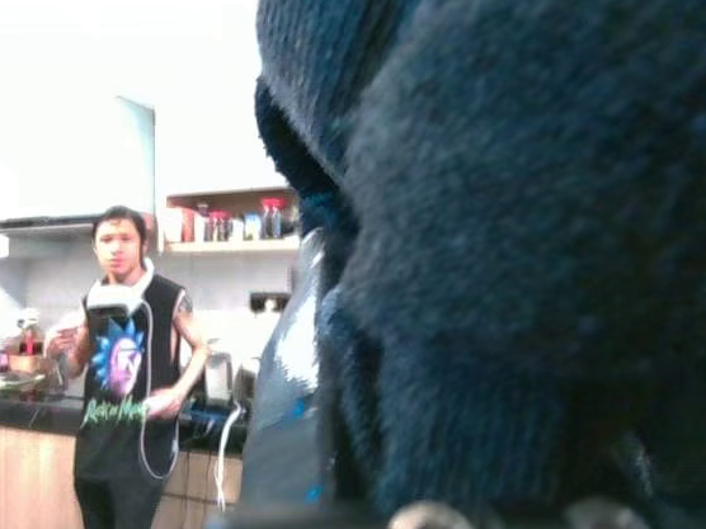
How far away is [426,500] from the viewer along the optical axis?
0.074 metres

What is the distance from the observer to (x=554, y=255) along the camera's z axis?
0.215 feet

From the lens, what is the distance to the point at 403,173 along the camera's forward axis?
0.244ft

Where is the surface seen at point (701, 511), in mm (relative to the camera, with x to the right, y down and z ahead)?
(47, 34, 70)

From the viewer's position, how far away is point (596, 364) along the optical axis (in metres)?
0.068

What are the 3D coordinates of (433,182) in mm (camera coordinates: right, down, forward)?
(11, -12, 71)

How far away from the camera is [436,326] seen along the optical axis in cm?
7.2

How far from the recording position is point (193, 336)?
1397 mm

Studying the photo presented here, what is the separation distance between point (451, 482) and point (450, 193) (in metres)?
0.041

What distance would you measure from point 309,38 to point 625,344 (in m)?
0.060

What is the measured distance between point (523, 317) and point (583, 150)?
2.2 centimetres

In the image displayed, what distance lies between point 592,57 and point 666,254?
2.6 cm

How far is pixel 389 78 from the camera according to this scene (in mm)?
73

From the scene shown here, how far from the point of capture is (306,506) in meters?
0.072

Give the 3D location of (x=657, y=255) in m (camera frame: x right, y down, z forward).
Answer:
(0.038, -0.001, 0.064)

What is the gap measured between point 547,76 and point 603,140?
0.010m

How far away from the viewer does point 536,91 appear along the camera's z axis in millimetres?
64
